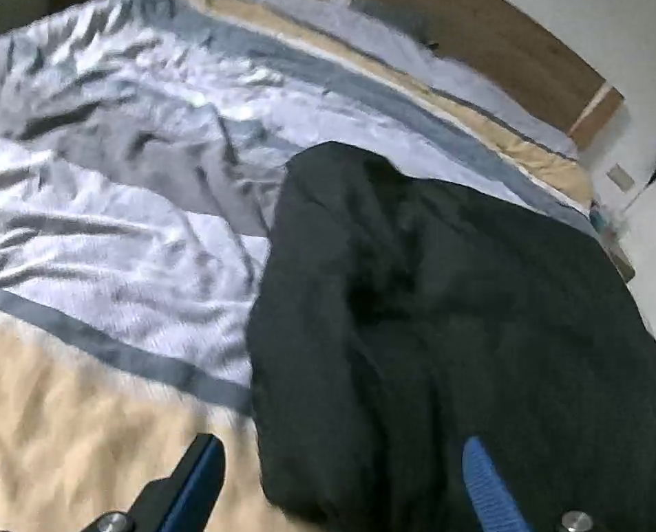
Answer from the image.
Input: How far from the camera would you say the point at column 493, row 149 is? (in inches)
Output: Approximately 49.7 inches.
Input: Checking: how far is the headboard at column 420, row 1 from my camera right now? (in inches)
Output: Approximately 56.5 inches.
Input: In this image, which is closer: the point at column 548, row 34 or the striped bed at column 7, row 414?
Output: The striped bed at column 7, row 414.
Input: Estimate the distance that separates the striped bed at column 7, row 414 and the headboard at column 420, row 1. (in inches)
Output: Approximately 70.2 inches.
